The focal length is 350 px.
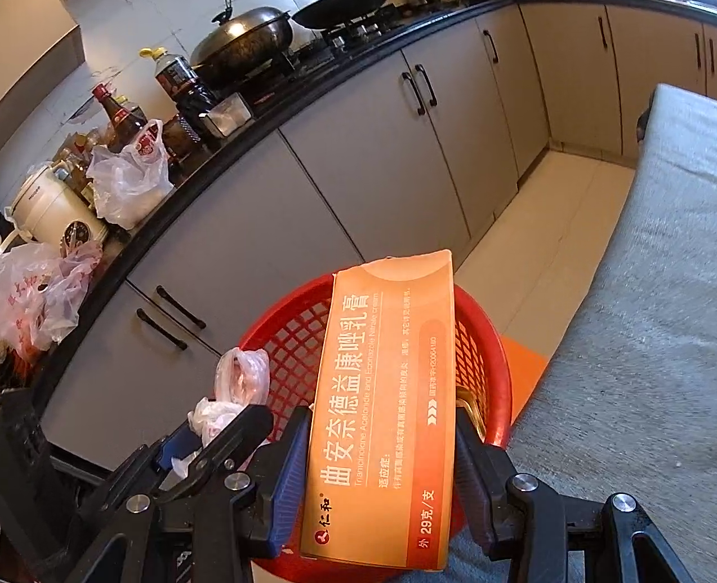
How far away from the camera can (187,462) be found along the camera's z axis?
0.17 meters

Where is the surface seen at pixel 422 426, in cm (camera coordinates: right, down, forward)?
(1.8, 3.9, 9.4)

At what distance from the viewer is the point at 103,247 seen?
590 mm

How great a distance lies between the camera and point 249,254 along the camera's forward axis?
2.141 feet

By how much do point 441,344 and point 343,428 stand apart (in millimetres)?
40

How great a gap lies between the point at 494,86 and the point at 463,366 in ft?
3.71

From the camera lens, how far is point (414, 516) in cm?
8.1

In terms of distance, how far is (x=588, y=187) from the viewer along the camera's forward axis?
112.4 cm

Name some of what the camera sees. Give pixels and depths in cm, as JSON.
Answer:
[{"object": "orange box", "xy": [384, 415], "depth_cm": 9.8}]

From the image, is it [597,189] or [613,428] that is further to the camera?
[597,189]

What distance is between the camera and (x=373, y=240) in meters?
0.85

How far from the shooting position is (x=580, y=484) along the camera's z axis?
0.10m

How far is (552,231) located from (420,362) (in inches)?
47.41

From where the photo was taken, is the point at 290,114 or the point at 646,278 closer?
the point at 646,278

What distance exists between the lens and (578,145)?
121.8 cm

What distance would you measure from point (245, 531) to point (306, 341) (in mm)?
224

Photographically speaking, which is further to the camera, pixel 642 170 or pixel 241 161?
pixel 241 161

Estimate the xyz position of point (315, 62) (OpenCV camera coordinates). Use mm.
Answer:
(-117, -596, 747)
